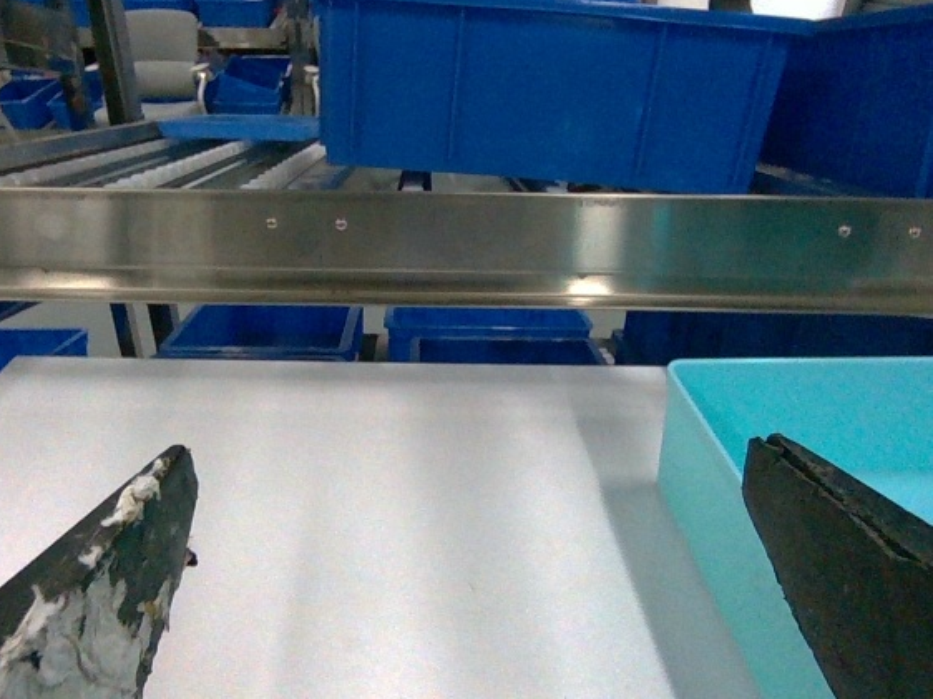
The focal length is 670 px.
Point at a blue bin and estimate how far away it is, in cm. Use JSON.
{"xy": [636, 97], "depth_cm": 64.2}
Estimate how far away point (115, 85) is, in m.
1.22
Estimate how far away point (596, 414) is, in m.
0.57
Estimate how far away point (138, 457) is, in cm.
52.6
